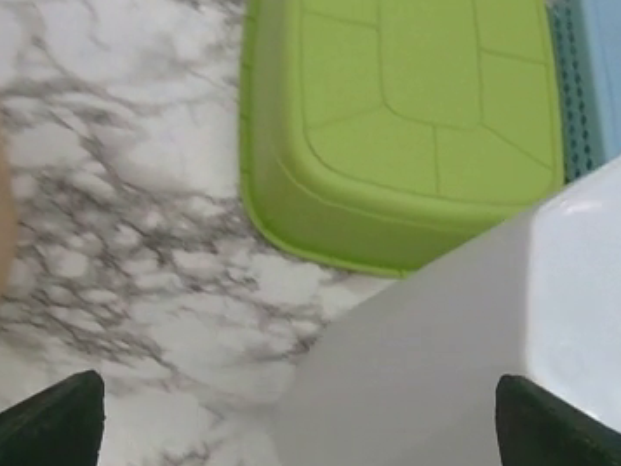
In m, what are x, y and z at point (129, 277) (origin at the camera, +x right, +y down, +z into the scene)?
(-0.133, 0.033, 0.505)

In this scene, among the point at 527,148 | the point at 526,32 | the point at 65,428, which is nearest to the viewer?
the point at 65,428

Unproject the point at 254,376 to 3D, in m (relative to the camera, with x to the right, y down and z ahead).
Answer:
(-0.041, 0.106, 0.498)

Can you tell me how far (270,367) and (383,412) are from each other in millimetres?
177

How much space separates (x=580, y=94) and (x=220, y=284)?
1.169 ft

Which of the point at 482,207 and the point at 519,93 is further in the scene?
the point at 519,93

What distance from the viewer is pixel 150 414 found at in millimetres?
467

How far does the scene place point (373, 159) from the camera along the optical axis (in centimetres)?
50.7

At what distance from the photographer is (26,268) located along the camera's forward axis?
1.604 feet

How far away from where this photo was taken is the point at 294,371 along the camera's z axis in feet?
1.626

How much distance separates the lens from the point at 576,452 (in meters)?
0.098

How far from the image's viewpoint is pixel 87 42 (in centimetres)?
58.0

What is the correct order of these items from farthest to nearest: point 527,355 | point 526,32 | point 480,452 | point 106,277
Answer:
point 526,32 → point 106,277 → point 480,452 → point 527,355

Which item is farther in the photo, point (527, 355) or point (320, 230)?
point (320, 230)

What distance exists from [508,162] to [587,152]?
9.5 cm

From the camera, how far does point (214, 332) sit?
504 mm

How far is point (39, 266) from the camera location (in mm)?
491

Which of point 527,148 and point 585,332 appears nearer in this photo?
point 585,332

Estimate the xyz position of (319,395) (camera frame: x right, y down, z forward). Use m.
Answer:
(0.005, 0.103, 0.425)

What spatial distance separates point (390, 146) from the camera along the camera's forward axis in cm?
51.6

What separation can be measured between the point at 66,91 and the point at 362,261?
0.887 ft

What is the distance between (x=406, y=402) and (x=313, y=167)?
0.218 m

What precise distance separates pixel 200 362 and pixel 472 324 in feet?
0.883
